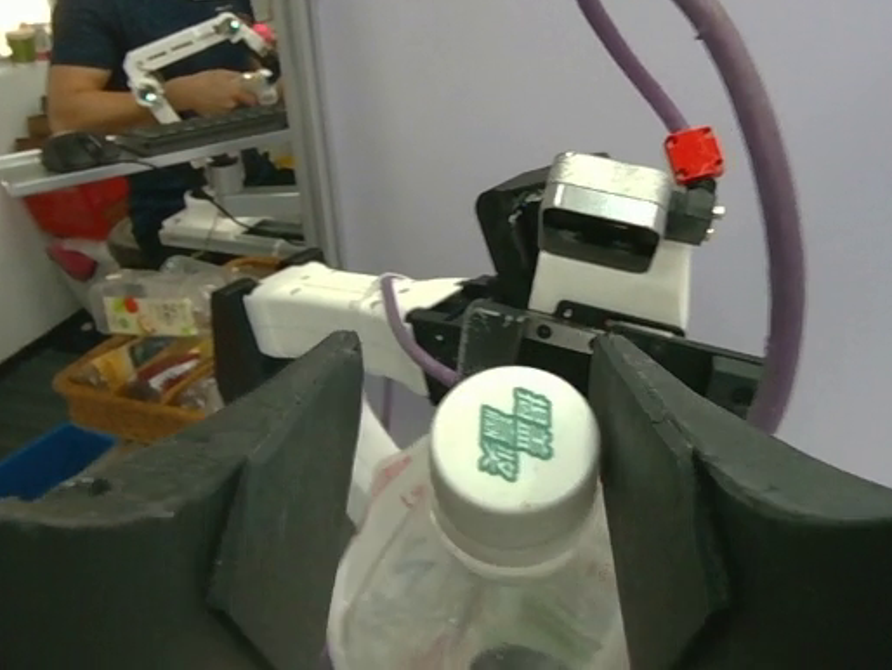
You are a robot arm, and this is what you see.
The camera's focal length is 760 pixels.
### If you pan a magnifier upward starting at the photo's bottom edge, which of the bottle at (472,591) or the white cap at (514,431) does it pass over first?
the bottle

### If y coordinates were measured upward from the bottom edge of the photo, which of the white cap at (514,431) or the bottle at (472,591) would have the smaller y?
the bottle

